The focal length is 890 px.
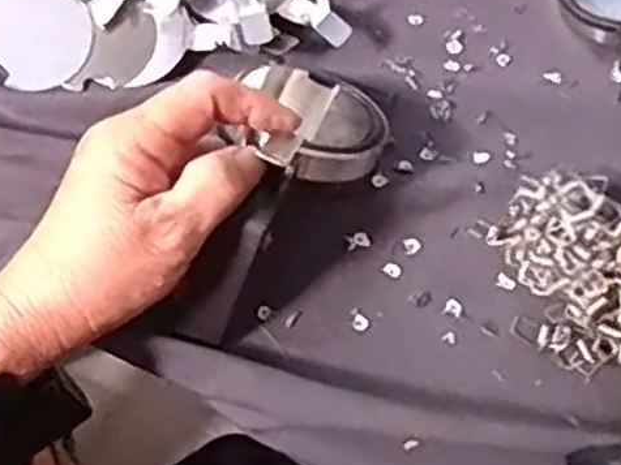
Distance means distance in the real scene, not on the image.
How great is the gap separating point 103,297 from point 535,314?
18.9 cm

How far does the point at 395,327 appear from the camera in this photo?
1.276 ft

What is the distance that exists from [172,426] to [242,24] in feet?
1.63

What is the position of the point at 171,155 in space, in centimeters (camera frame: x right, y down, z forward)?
(-5.3, -2.9, 33.2)

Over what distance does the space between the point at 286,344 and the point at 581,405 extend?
12.7 cm

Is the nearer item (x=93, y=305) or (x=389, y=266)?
(x=93, y=305)

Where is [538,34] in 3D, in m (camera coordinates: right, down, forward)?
(0.110, -0.097, 0.460)

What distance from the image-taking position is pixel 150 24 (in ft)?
1.37

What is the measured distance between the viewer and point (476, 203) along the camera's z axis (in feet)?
1.36

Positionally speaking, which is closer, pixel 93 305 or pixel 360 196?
pixel 93 305

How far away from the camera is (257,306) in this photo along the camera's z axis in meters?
0.38

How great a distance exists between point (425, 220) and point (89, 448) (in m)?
0.52

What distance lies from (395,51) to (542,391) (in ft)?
0.57

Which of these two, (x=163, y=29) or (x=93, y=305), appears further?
(x=163, y=29)

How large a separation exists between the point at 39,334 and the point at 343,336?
0.436 feet

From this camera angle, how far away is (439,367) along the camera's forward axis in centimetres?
38.5

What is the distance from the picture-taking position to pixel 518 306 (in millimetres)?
399

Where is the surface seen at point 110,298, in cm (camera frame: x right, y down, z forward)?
(-7.3, 2.4, 31.6)

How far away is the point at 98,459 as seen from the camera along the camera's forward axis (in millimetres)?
812

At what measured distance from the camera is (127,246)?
1.026 feet

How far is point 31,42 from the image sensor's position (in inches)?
16.14
